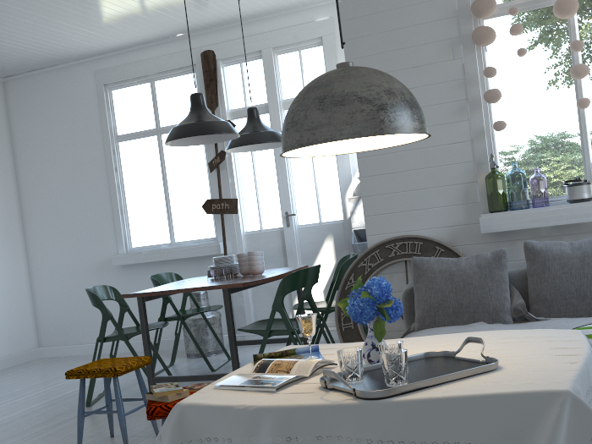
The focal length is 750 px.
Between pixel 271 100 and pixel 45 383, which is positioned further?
pixel 271 100

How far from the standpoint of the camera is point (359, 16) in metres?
5.66

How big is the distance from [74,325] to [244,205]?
9.28 ft

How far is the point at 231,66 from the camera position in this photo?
8.68 metres

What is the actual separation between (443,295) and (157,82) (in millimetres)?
5381

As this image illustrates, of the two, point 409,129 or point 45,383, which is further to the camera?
point 45,383

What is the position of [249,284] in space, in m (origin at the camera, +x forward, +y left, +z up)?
(5.71, 0.36, -0.48)

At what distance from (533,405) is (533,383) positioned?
109 mm

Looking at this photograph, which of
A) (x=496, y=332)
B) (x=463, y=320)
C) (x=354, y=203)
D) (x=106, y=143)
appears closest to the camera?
(x=496, y=332)

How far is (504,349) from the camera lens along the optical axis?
9.78 ft

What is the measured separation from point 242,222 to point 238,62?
184 centimetres

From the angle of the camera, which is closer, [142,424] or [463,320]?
[463,320]

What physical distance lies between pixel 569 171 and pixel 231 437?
141 inches

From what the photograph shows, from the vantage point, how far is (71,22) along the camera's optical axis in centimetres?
780

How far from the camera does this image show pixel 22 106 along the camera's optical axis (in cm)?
968

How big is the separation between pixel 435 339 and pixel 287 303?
5210 millimetres

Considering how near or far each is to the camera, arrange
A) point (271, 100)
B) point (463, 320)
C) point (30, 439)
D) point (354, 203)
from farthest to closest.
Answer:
point (271, 100)
point (354, 203)
point (30, 439)
point (463, 320)

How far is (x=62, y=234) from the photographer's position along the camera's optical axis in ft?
31.3

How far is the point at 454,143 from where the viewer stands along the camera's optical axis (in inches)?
215

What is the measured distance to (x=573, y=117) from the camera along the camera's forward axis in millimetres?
5227

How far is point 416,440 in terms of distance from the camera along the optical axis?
7.76ft

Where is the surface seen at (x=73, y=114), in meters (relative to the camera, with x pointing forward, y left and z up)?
(9.41, 2.79, 1.34)

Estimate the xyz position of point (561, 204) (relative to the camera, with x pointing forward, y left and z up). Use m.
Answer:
(5.23, -1.84, 0.12)
